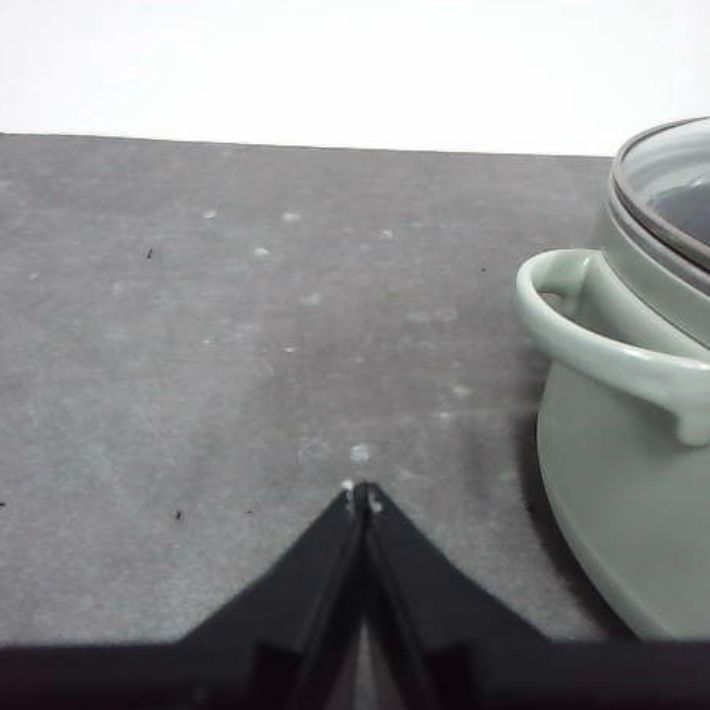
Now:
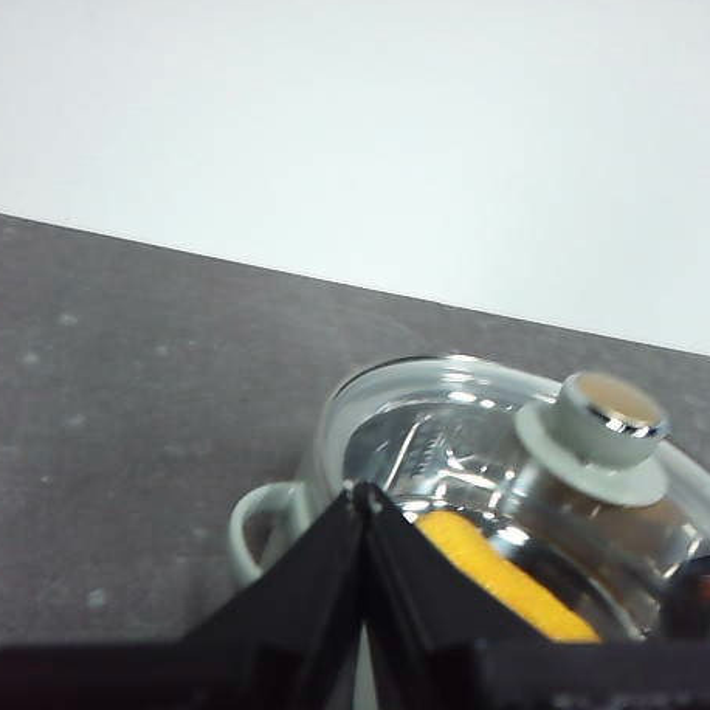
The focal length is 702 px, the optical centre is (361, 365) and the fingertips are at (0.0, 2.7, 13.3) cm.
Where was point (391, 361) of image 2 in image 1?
[677, 124]
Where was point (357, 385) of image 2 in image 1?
[646, 152]
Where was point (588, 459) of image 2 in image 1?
out of view
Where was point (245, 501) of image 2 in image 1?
[532, 266]
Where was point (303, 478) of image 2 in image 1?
[601, 243]
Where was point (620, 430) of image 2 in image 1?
out of view
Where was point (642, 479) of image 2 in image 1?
out of view
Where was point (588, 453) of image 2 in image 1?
out of view
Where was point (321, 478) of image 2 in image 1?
[631, 238]
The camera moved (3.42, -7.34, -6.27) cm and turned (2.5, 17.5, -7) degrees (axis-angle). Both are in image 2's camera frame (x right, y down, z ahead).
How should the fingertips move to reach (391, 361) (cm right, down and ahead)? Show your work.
In image 1: (677, 124)
Lens distortion: small
Without the rotation = (677, 124) rotated by (-2.5, -17.5, 7) degrees = (464, 201)
Shift in y = 201 - 361 = -160 px
Pixels from centre = 201 - 365 = -164 px
Depth = (focal length · move down - pixels from centre · move ahead) / shift = (702 · (-7.34) - (-164) · (-6.27)) / (-160) = (-5152.68 - 1028.28) / (-160) = -6180.96 / (-160) = 38.6 cm
Right of the camera = (x - centre x) · depth / focal length = (391 - 361) · 38.6 / 702 = 1.6 cm
Down from the camera = (y - centre y) · depth / focal length = (361 - 365) · 38.6 / 702 = -0.2 cm
From the fingertips = (right, down, depth) - fingertips = (1.6, -0.2, 38.6) - (0.0, 2.7, 13.3) = (1.6, -2.9, 25.3) cm
Would the fingertips close on that exact spot? no
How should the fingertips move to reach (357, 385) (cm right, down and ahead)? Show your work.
In image 1: (646, 152)
Lens distortion: small
Without the rotation = (646, 152) rotated by (-2.5, -17.5, 7) degrees = (436, 220)
Shift in y = 220 - 385 = -165 px
Pixels from centre = 220 - 365 = -145 px
Depth = (focal length · move down - pixels from centre · move ahead) / shift = (702 · (-7.34) - (-145) · (-6.27)) / (-165) = (-5152.68 - 909.15) / (-165) = -6061.83 / (-165) = 36.7 cm
Right of the camera = (x - centre x) · depth / focal length = (357 - 361) · 36.7 / 702 = -0.2 cm
Down from the camera = (y - centre y) · depth / focal length = (385 - 365) · 36.7 / 702 = 1.0 cm
From the fingertips = (right, down, depth) - fingertips = (-0.2, 1.0, 36.7) - (0.0, 2.7, 13.3) = (-0.2, -1.7, 23.4) cm
Would the fingertips close on that exact spot? no
